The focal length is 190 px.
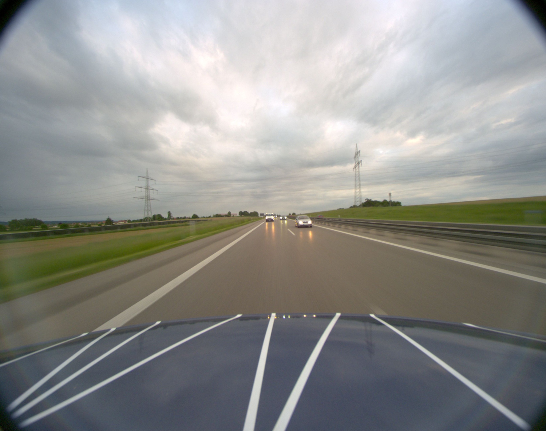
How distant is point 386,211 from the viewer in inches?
1898

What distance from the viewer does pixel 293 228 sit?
21.5 metres

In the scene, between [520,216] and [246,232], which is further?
[520,216]

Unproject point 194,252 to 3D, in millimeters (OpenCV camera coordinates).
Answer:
(-3865, 1682, 9364)

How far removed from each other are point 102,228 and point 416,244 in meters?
89.5

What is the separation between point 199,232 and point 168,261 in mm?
13259

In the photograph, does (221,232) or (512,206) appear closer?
(221,232)

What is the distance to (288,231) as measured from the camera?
18834 millimetres

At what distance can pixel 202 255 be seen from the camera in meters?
8.35

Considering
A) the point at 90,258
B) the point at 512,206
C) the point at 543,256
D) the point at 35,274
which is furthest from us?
the point at 512,206

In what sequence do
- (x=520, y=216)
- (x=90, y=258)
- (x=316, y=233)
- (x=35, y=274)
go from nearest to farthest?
(x=35, y=274)
(x=90, y=258)
(x=316, y=233)
(x=520, y=216)

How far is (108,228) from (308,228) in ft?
260

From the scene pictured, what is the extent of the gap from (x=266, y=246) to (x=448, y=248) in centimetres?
836

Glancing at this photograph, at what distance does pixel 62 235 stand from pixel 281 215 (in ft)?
214

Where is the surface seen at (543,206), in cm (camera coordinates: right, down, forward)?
(3330, -140, 2371)

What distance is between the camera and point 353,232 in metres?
15.9

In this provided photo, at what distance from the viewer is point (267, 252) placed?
8.59m

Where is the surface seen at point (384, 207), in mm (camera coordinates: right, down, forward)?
(34888, -3097, 60591)

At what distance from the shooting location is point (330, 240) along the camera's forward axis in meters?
11.8

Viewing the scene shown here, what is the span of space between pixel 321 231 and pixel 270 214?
33800mm

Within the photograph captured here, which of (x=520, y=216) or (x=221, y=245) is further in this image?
(x=520, y=216)

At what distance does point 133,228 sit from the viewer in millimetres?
62304

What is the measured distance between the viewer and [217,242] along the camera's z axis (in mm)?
12610
